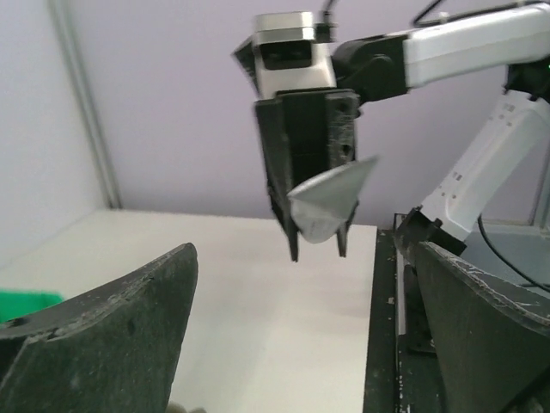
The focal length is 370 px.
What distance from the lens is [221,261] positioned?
0.716 metres

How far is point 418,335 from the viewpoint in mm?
484

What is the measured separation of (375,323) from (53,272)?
593 mm

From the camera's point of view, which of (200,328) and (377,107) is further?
(377,107)

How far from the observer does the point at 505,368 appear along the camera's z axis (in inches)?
3.05

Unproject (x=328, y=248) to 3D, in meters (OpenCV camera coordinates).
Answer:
(0.108, 0.083, 0.727)

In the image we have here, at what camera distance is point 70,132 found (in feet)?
2.932

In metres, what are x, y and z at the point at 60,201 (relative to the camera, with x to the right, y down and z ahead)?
(-0.480, -0.010, 0.880)

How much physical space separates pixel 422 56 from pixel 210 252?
53.5cm

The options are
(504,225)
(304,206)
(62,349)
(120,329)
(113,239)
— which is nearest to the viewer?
(62,349)

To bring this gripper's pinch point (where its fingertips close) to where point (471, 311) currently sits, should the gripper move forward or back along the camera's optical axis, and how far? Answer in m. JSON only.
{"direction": "back", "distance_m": 0.055}

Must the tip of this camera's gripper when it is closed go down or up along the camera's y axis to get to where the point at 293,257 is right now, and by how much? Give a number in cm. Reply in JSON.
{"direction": "down", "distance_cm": 2.2}

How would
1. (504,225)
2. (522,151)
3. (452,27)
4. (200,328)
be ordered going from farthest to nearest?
(504,225) > (200,328) > (522,151) > (452,27)

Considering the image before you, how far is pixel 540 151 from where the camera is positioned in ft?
2.221

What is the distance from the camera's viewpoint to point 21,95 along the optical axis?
0.777m

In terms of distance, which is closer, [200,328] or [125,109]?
[200,328]

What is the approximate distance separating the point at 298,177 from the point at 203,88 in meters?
0.585

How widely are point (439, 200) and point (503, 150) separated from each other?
0.098 meters

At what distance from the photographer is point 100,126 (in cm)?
93.9

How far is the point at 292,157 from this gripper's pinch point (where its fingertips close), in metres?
0.173

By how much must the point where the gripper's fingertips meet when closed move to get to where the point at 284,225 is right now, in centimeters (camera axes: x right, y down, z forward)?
(-0.5, -0.2, 16.0)

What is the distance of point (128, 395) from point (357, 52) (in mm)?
351

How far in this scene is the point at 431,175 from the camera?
76.9cm

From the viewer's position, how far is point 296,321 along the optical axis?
54.8 cm

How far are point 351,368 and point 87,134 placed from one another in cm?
81.8

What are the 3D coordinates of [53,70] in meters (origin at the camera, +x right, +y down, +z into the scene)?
(-0.474, -0.294, 0.843)

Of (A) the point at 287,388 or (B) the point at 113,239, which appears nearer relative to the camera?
(A) the point at 287,388
